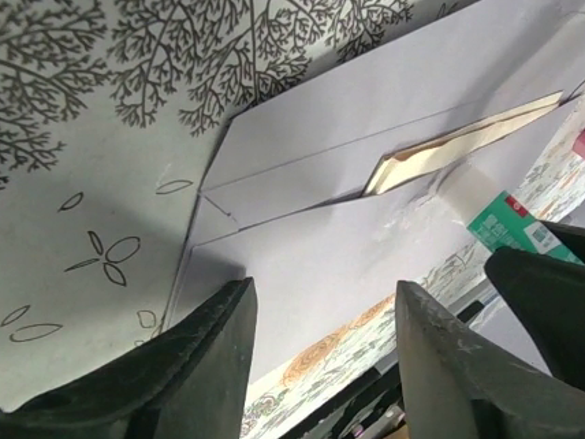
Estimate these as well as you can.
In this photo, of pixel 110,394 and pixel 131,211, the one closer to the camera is pixel 110,394.
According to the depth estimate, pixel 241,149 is 10.9 cm from the camera.
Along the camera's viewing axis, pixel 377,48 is 11.5 cm out.
